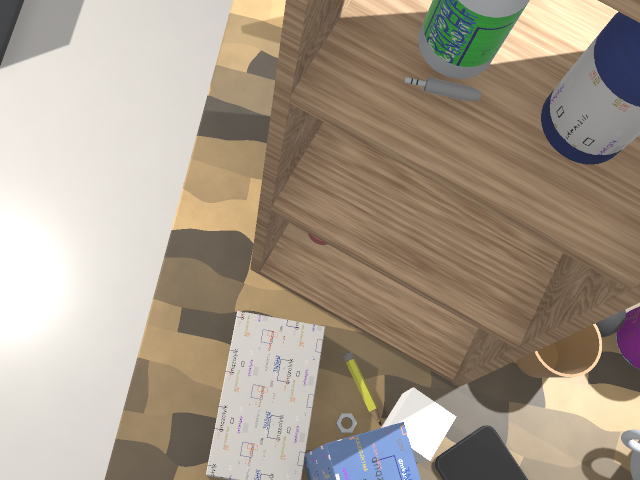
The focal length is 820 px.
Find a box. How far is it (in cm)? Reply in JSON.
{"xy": [266, 399], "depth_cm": 83.0}
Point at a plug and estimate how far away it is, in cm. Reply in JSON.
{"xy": [446, 88], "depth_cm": 50.8}
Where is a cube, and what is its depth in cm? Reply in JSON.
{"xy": [421, 422], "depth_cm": 82.6}
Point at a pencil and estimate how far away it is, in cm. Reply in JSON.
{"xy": [362, 385], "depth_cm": 87.4}
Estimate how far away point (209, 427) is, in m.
0.852
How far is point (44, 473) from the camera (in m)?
1.383
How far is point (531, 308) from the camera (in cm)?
70.1
